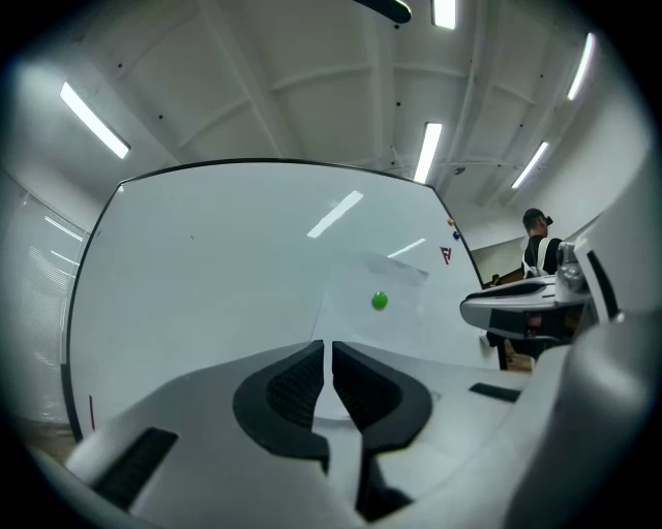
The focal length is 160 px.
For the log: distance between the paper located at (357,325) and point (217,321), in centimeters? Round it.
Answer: 24 centimetres
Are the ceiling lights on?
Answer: Yes, the ceiling lights are on.
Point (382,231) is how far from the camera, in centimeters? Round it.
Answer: Roughly 38 centimetres from the viewpoint.
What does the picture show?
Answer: A robot gripper faces a large whiteboard where a sheet of paper is held by a green magnet, with a person standing off to the right.
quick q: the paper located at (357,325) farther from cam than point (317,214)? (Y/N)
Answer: N
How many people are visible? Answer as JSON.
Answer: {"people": 1}
